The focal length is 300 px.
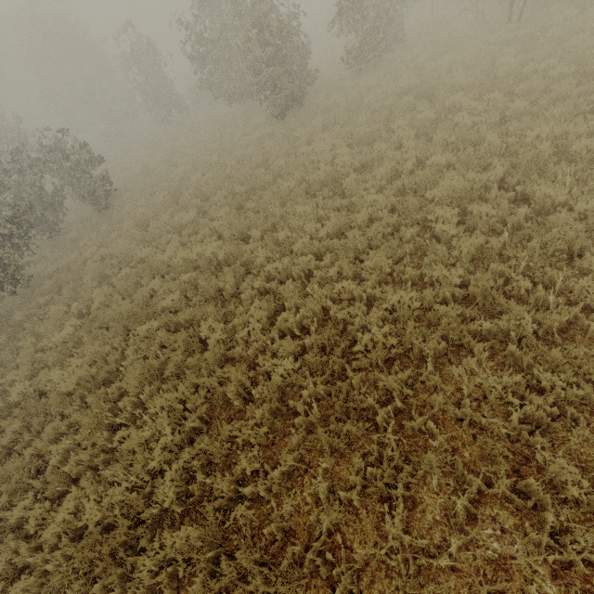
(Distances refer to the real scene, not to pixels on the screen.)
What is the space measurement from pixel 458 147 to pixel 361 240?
14.9ft

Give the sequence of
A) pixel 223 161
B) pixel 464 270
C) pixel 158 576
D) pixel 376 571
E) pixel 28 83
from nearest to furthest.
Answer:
pixel 376 571 < pixel 158 576 < pixel 464 270 < pixel 223 161 < pixel 28 83

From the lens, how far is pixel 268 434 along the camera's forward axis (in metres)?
4.76

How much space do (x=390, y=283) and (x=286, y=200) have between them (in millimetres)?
4965

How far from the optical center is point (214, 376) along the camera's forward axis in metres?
5.71

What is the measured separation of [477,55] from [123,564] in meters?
18.3

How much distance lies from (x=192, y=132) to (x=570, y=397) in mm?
25781

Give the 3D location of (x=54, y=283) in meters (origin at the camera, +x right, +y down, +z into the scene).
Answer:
(-9.10, -0.50, 11.14)

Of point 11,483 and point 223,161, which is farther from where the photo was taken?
point 223,161

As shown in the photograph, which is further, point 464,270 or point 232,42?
point 232,42

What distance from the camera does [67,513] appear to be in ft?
15.7

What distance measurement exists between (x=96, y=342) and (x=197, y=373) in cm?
349

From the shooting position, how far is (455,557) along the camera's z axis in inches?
123

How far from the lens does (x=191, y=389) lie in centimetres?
561

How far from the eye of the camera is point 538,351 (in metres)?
3.88

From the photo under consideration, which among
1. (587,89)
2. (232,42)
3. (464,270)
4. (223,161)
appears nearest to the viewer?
(464,270)

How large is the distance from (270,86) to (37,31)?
30917 mm

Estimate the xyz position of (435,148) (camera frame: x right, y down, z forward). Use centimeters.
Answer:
(395, -424, 845)

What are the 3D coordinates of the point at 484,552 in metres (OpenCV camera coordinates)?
(1.95, 2.65, 3.07)

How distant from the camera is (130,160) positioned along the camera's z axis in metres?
24.0

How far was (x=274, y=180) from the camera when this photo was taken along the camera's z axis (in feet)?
36.9

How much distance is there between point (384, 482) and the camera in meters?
3.48

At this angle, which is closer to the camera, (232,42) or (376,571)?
(376,571)
